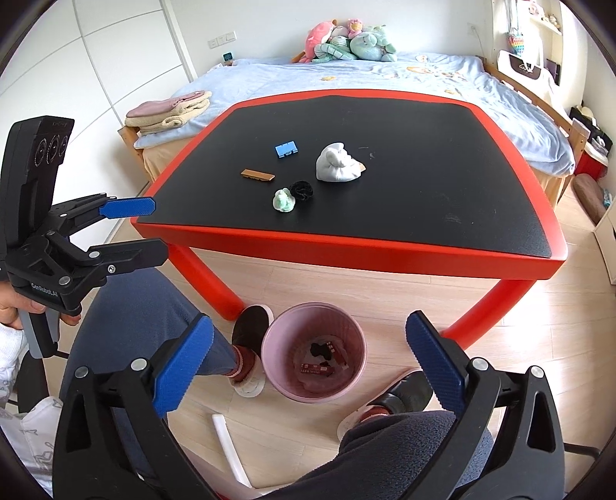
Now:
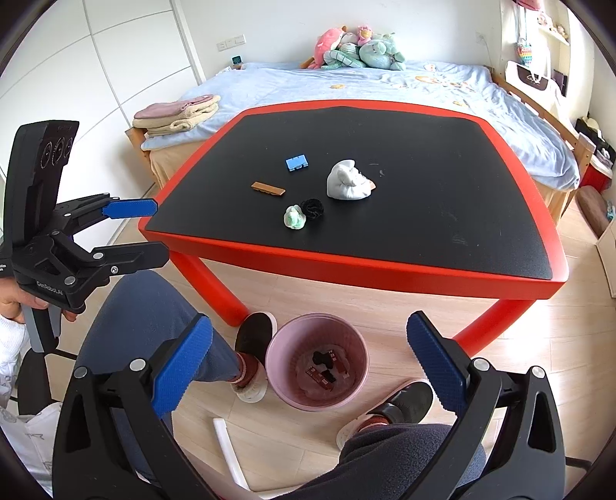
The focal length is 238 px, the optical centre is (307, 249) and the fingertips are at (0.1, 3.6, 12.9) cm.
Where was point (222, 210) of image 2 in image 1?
[212, 198]
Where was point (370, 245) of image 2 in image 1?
[361, 224]
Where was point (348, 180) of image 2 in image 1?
[337, 161]
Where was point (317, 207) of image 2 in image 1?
[306, 189]
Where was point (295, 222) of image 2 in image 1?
[284, 205]
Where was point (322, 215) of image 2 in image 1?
[311, 197]
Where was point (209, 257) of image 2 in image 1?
[200, 246]
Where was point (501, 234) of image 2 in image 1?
[496, 213]
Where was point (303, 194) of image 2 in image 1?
[292, 178]
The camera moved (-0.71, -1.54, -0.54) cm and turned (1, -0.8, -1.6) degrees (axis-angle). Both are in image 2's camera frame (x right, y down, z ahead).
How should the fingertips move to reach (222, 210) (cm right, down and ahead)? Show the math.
In image 1: (212, 198)
Lens distortion: too large to triangulate
Depth by eye ≈ 33.4 cm
Right of the camera ≈ -12.6 cm
Down from the camera ≈ -5.8 cm
From the fingertips = (right, down, depth) - fingertips = (-12.6, -5.8, 33.4) - (0.1, 3.6, 12.9) = (-12.7, -9.4, 20.5) cm
Is that point where the fingertips would close? no
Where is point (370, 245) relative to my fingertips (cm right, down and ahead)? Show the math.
In image 1: (361, 224)
Lens distortion: small
Without the rotation = (361, 224) rotated by (-1, 0.8, 1.6) degrees = (365, 230)
Parallax in y = 230 - 245 = -15 px
Pixels from centre = 230 - 249 = -19 px
Depth = (focal length × move down - pixels from centre × move ahead) / parallax = (238 × (-1.54) - (-19) × (-0.54)) / (-15) = (-366.52 - 10.26) / (-15) = -376.78 / (-15) = 25.1 cm
Right of the camera ≈ 6.8 cm
Down from the camera ≈ -0.4 cm
From the fingertips = (right, down, depth) - fingertips = (6.8, -0.4, 25.1) - (0.1, 3.6, 12.9) = (6.7, -4.0, 12.2) cm
Is that point where the fingertips would close? no
